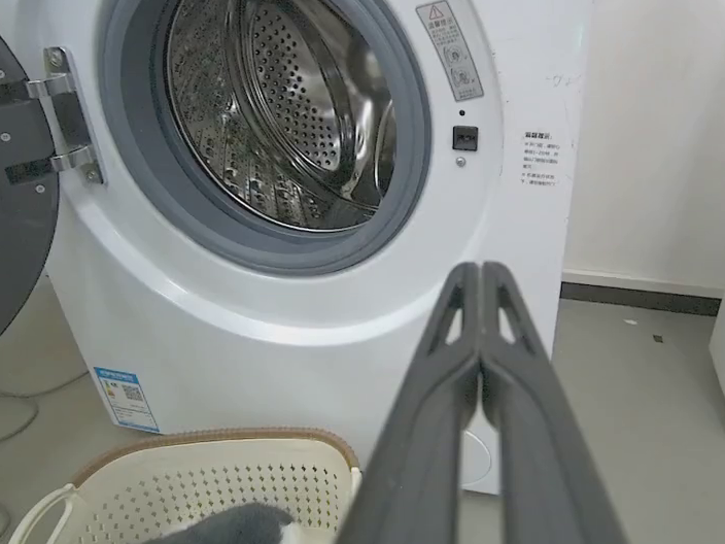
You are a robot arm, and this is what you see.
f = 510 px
The depth of the cream laundry basket at x=125, y=490 is 62.1 centimeters.
Measured from the camera, the white washing machine at x=278, y=315 is 61.6 centimeters away.
The spot at pixel x=180, y=414 lies at roughly 74.9 centimeters from the camera.
Relative to the camera, the spot at pixel x=395, y=367 sits at a depth of 57.0 centimeters.
